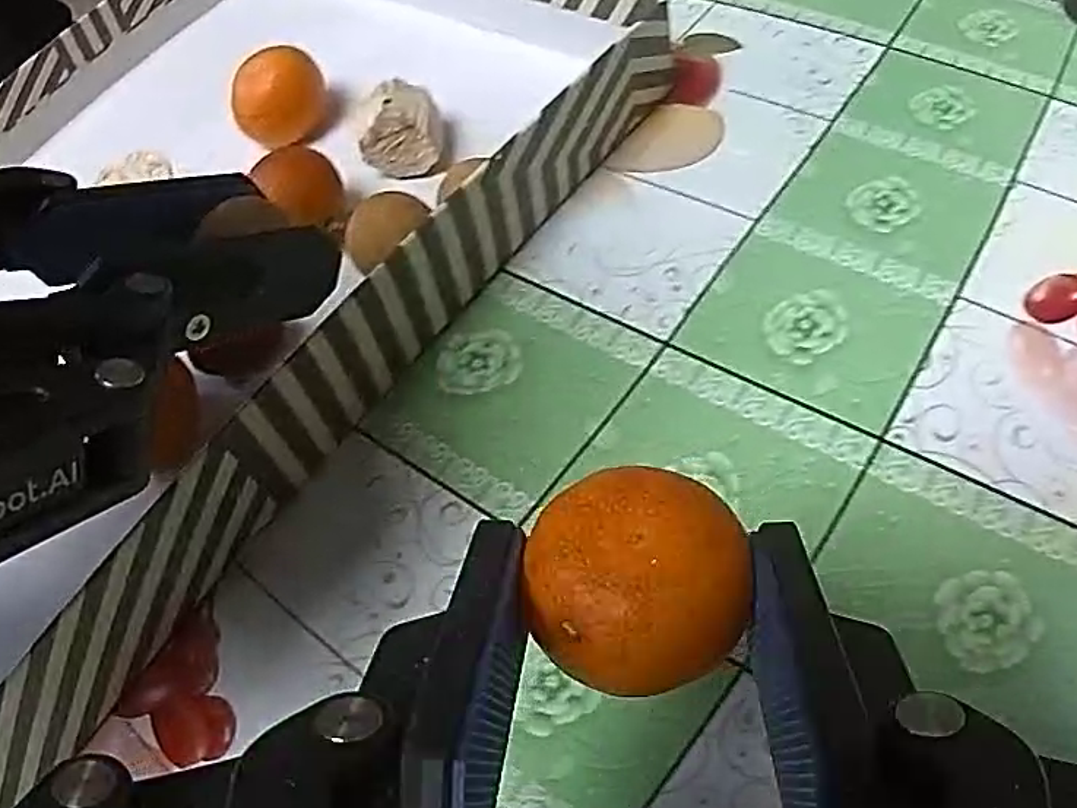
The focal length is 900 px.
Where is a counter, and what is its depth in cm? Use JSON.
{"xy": [971, 421], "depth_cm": 19.2}
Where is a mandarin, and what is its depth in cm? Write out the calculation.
Location: (637, 576)
Opposite edges: (637, 465), (637, 697)
Size in pixels = 697 − 465 = 232 px
True size ≈ 2.9 cm
Depth = focal length × true size / size in pixels = 900 × 2.9 / 232 = 11.2 cm
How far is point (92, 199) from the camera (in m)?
0.15
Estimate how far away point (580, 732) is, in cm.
16.0
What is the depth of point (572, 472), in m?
0.20
